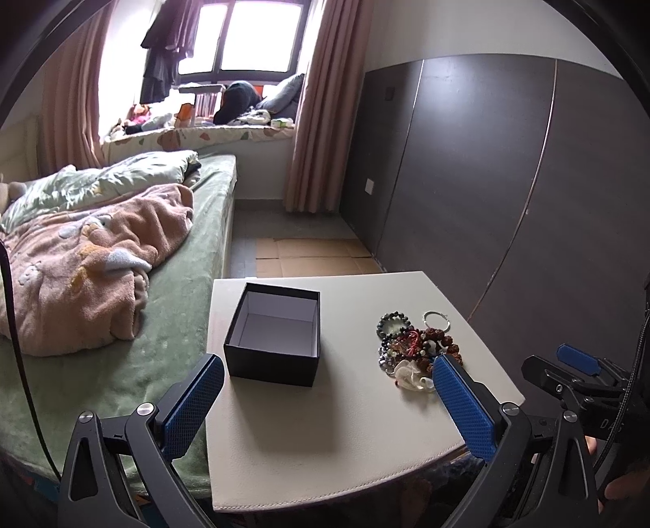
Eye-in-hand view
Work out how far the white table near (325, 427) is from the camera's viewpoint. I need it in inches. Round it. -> around 9 inches
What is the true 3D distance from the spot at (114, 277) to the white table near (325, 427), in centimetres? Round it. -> around 36 centimetres
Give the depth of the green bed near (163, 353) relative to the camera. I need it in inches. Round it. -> around 10 inches
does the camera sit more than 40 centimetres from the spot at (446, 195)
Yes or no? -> yes
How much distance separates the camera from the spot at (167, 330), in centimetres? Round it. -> around 30 centimetres
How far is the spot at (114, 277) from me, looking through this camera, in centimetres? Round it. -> around 28 centimetres
